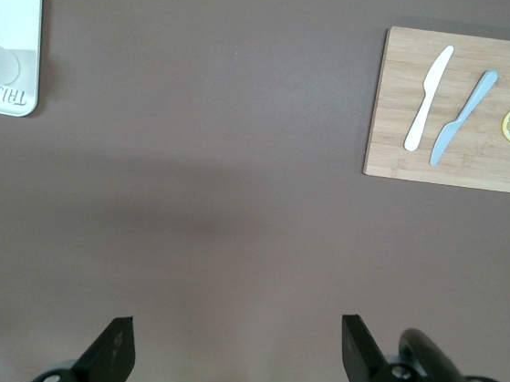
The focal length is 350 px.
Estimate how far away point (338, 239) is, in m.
0.634
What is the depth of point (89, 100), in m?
0.593
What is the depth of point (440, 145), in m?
0.588
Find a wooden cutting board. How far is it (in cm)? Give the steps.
Position in the image: (479, 160)
Opposite edges: (457, 185), (475, 36)
Span in pixels = √((475 - 457)² + (185 - 36)²) = 150 px
Physical span ≈ 24.1 cm
Distance = focal length × physical span / span in pixels = 350 × 24.1 / 150 = 56.2 cm
